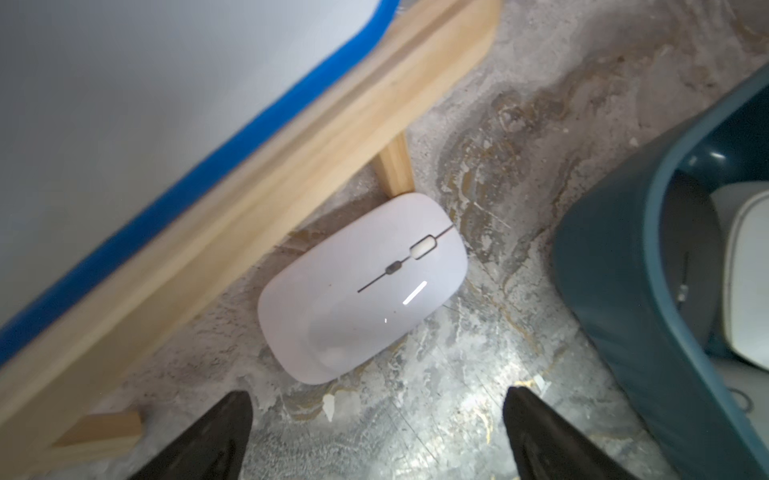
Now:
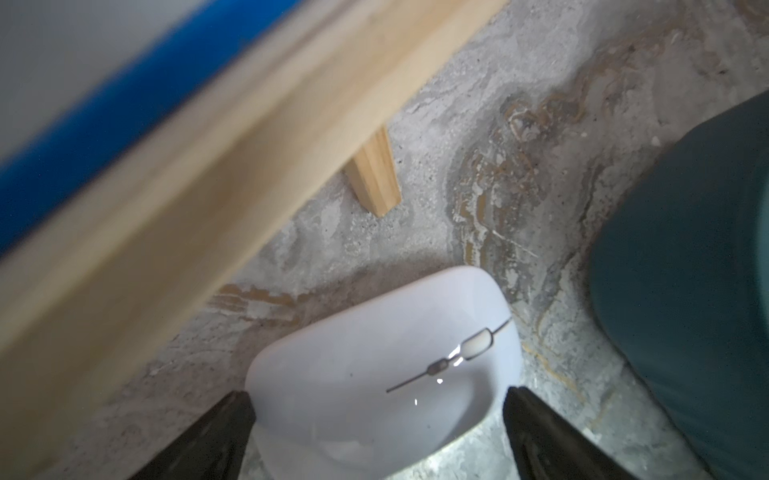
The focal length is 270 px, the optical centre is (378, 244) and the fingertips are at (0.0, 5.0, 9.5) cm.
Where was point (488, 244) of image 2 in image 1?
[469, 212]
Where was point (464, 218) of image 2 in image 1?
[451, 189]
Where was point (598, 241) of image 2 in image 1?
[563, 218]
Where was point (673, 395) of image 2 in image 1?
[612, 349]
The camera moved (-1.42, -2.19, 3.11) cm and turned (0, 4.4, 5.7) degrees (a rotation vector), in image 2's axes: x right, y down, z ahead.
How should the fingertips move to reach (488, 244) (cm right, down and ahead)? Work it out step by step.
In image 1: (469, 212)
Lens distortion: small
With the camera's turn undone = (469, 212) rotated by (0, -4.4, -5.7) degrees = (443, 205)
Disparity in x = 443 - 488 = -45 px
Pixels from centre = 443 - 378 = 65 px
Depth = (focal length * move right - pixels from centre * move ahead) / disparity = (270 * (-1.42) - 65 * 3.11) / (-45) = (-383.4 - 202.15) / (-45) = -585.55 / (-45) = 13.0 cm
Right of the camera = (x - centre x) * depth / focal length = (488 - 378) * 13.0 / 270 = 5.3 cm
Down from the camera = (y - centre y) * depth / focal length = (244 - 244) * 13.0 / 270 = 0.0 cm
Offset = (right, down, depth) - fingertips = (5.3, 0.0, 13.0) - (0.0, 5.0, 9.5) = (5.3, -5.0, 3.5) cm
Between the fingers? no
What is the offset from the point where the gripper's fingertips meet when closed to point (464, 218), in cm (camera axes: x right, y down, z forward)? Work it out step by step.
In image 1: (451, 189)
Lens distortion: small
With the camera's turn undone = (451, 189) rotated by (0, -4.4, -5.7) degrees = (424, 184)
Disparity in x = 424 - 464 = -40 px
Pixels from centre = 424 - 378 = 46 px
Depth = (focal length * move right - pixels from centre * move ahead) / disparity = (270 * (-1.42) - 46 * 3.11) / (-40) = (-383.4 - 143.06) / (-40) = -526.46 / (-40) = 13.2 cm
Right of the camera = (x - centre x) * depth / focal length = (464 - 378) * 13.2 / 270 = 4.2 cm
Down from the camera = (y - centre y) * depth / focal length = (218 - 244) * 13.2 / 270 = -1.3 cm
Offset = (right, down, depth) - fingertips = (4.2, -1.3, 13.2) - (0.0, 5.0, 9.5) = (4.2, -6.3, 3.7) cm
Between the fingers? no
